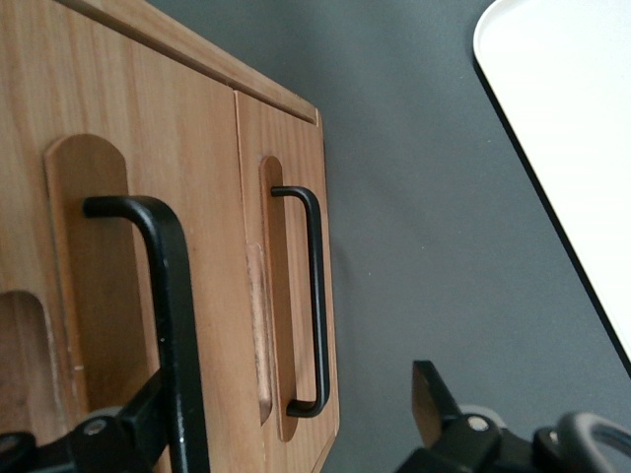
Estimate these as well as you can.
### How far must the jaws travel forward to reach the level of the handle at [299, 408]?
Approx. 11.5 cm.

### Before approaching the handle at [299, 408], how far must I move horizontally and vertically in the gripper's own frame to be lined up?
Left: 0.6 cm, then down: 8.9 cm.

